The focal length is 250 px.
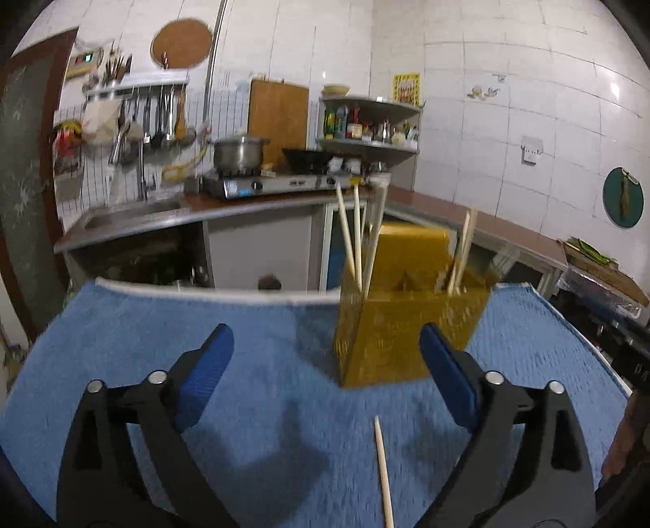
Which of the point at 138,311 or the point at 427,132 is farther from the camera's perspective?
the point at 427,132

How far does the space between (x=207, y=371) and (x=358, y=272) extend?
17.0 cm

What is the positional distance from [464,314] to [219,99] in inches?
60.37

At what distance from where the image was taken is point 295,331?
335 mm

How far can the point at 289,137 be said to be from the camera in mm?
1521

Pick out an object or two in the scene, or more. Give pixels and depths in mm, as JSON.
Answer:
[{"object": "steel pot", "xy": [241, 151], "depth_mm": 1012}, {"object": "blue towel", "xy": [252, 378], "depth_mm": 253}, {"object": "gas stove", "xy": [273, 185], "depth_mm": 1060}, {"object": "yellow utensil holder", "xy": [410, 325], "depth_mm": 221}, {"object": "wooden cutting board", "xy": [277, 117], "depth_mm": 1406}, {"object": "corner shelf", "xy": [368, 139], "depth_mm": 1609}]

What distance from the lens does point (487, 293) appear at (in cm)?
22.2

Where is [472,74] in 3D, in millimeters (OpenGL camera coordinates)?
(992, 1238, -1124)

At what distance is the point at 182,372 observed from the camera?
73mm

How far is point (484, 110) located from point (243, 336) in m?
1.781

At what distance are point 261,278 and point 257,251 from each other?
5.89 inches

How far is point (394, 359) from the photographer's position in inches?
9.46

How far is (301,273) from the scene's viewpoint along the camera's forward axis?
1.372m

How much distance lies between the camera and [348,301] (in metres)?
0.248

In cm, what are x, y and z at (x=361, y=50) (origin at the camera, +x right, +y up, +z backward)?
(31.1, 177.3, -158.0)

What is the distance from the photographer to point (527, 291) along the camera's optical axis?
468 mm

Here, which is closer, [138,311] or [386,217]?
[138,311]
